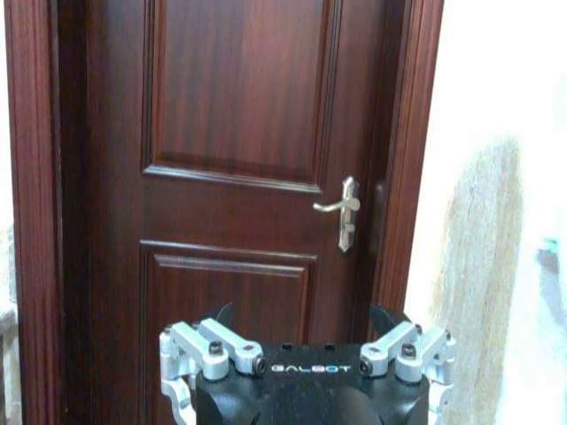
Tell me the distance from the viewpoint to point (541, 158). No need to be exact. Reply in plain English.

From the lens, point (541, 158) is about 75 centimetres away.

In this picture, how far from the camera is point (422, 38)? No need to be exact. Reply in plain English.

From the viewpoint of this photo, point (422, 38) is 67 centimetres away.

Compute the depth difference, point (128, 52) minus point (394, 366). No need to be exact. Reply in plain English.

From the viewpoint, point (128, 52) is farther than point (394, 366) by approximately 58 centimetres.

